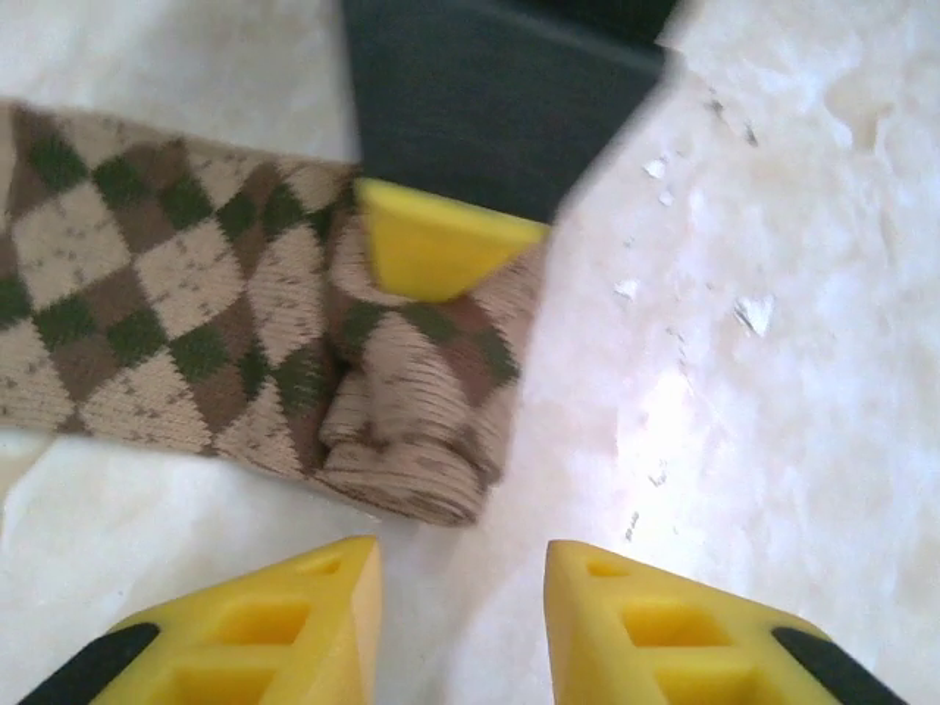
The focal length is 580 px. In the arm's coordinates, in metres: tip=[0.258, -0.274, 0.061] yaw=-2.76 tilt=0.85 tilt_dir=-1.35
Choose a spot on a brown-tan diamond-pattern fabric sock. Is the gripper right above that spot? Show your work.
Brown-tan diamond-pattern fabric sock: pixel (191, 304)
Going straight down, the gripper lands at: (427, 574)
Offset right in the picture ~ -0.061 m
Offset up in the picture ~ 0.060 m
Picture right, in the arm's axes = (cos(yaw), sin(yaw)) = (cos(-2.76), sin(-2.76)) = (-0.928, -0.372)
Picture up, in the arm's axes = (-sin(yaw), cos(yaw)) = (0.372, -0.928)
Move = offset right * picture right + offset up * picture up = -0.061 * (-0.928, -0.372) + 0.060 * (0.372, -0.928) = (0.079, -0.033) m
Target = tip + move = (0.258, -0.274) + (0.079, -0.033) = (0.337, -0.307) m
Distance to move = sqrt(0.079**2 + (-0.033)**2) = 0.086 m
Lined up (within 0.02 m)? 0.086 >= 0.02, so no
